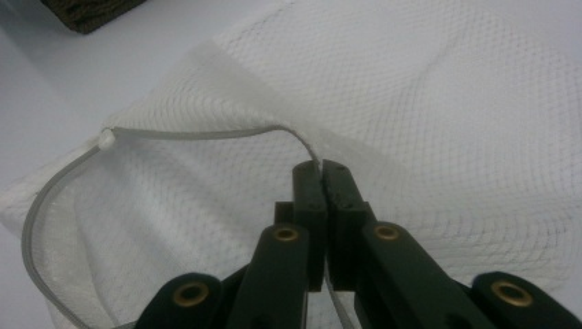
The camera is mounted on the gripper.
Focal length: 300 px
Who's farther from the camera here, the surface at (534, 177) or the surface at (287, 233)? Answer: The surface at (534, 177).
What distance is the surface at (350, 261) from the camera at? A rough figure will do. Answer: 8cm.
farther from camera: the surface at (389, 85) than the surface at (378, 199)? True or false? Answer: True.
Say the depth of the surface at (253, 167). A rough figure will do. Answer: 20cm.
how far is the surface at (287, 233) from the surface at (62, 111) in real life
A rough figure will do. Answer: 23cm.
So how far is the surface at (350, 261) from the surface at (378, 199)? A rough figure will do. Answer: 12cm.
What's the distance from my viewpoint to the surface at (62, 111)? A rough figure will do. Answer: 22cm.
